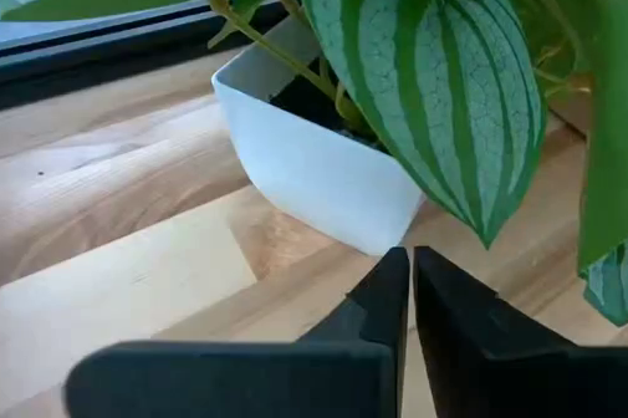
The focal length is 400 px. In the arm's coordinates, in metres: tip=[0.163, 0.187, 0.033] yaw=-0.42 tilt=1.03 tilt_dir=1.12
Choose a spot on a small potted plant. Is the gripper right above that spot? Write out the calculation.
Small potted plant: at (437, 52)
Going straight down, the gripper lands at: (410, 267)
Offset right in the picture ≈ 0.000 m
Offset up in the picture ≈ 0.017 m
Picture right, in the arm's axes = (cos(yaw), sin(yaw)) = (cos(-0.42), sin(-0.42)) = (0.913, -0.408)
Picture up, in the arm's axes = (-sin(yaw), cos(yaw)) = (0.408, 0.913)
Move = offset right * picture right + offset up * picture up = 0.000 * (0.913, -0.408) + 0.017 * (0.408, 0.913) = (0.007, 0.016) m
New position = tip + move = (0.163, 0.187) + (0.007, 0.016) = (0.170, 0.203) m
Distance to move = sqrt(0.007^2 + 0.016^2) = 0.017 m
Lined up (within 0.02 m)? 0.017 < 0.02, so yes
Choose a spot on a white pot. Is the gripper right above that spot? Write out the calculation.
White pot: at (328, 181)
Going straight down, the gripper lands at: (410, 267)
Offset right in the picture ≈ -0.025 m
Offset up in the picture ≈ 0.042 m
Picture right, in the arm's axes = (cos(yaw), sin(yaw)) = (cos(-0.42), sin(-0.42)) = (0.913, -0.408)
Picture up, in the arm's axes = (-sin(yaw), cos(yaw)) = (0.408, 0.913)
Move = offset right * picture right + offset up * picture up = -0.025 * (0.913, -0.408) + 0.042 * (0.408, 0.913) = (-0.006, 0.049) m
New position = tip + move = (0.163, 0.187) + (-0.006, 0.049) = (0.157, 0.236) m
Distance to move = sqrt((-0.006)^2 + 0.049^2) = 0.049 m
Lined up (within 0.02 m)? 0.049 >= 0.02, so no
